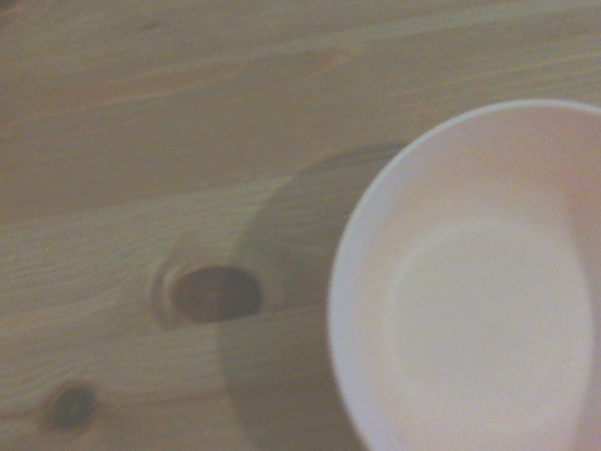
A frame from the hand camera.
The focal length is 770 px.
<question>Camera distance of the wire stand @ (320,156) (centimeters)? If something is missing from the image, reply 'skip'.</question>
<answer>skip</answer>
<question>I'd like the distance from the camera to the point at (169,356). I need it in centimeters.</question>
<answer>Estimated at 26.1 centimeters.</answer>
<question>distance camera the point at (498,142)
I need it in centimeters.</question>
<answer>I'd say 25.3 centimeters.</answer>
